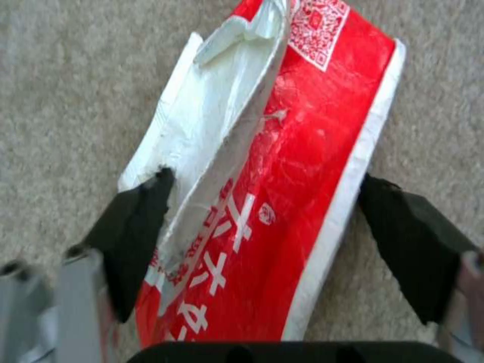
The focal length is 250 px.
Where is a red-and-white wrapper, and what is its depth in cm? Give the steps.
Pixel: (282, 182)
Endpoints: (144, 137), (349, 213)
Apparent size = √((349 − 144)² + (213 − 137)²) = 219 px
Real size ≈ 9.3 cm
Depth = focal length × real size / apparent size = 250 × 9.3 / 219 = 10.6 cm
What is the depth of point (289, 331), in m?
0.09
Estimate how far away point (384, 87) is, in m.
0.10
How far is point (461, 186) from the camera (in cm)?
11.4
